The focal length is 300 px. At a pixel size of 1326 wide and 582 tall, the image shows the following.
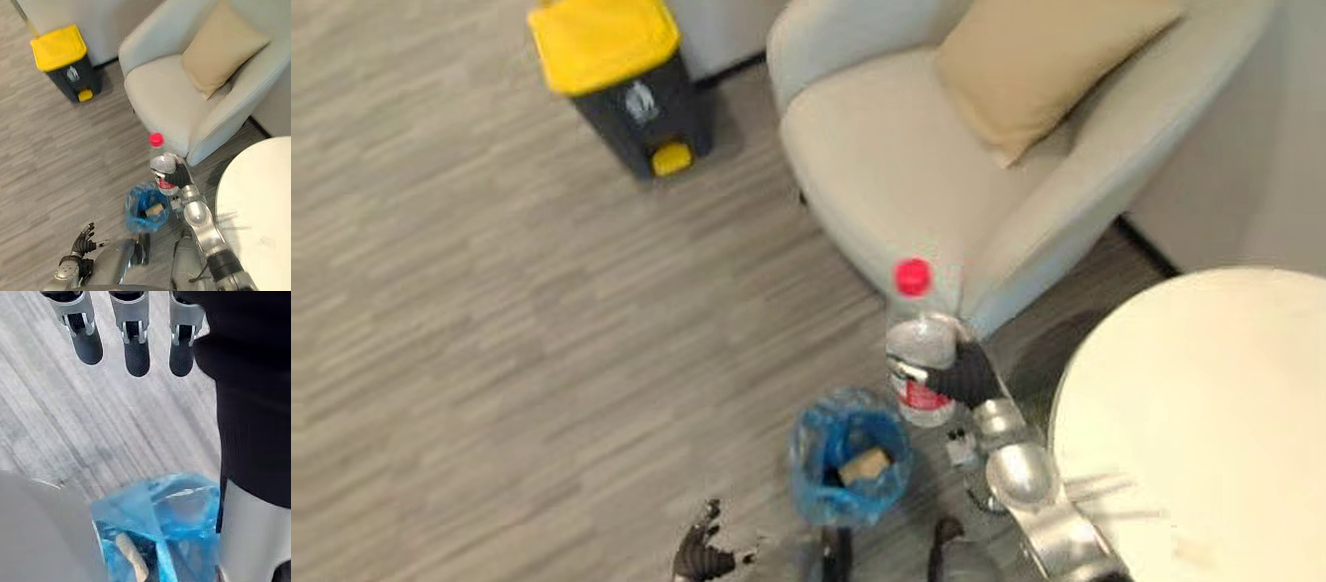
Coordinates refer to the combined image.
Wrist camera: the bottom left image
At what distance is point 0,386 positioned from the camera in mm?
563

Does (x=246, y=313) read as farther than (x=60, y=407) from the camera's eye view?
No

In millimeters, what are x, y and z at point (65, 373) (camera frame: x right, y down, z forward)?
(-149, -121, 598)

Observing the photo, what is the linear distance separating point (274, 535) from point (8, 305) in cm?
63.0

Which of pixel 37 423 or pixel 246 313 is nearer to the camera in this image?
pixel 246 313

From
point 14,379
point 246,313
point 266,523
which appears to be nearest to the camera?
point 246,313

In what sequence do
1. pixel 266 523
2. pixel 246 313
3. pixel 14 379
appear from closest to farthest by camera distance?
pixel 246 313, pixel 266 523, pixel 14 379

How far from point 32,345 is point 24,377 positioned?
2.42 inches

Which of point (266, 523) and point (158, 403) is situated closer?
point (266, 523)

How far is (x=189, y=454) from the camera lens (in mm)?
663

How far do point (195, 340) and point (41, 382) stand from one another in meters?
0.554

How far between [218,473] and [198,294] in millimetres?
653

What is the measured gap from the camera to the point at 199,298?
0.062 metres

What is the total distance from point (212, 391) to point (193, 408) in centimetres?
6.9

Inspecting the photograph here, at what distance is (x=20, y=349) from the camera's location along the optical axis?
0.576 m

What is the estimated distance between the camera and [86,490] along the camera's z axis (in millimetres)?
591

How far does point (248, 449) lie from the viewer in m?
0.066

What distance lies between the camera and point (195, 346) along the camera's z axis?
72 mm

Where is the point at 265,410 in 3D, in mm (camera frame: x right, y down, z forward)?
(25, -5, 58)

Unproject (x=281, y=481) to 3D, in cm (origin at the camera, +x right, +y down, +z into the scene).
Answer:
(3.1, 1.0, 6.6)

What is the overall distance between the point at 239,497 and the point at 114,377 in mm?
574

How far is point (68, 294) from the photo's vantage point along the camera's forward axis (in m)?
0.123

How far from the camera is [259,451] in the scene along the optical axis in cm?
6.4
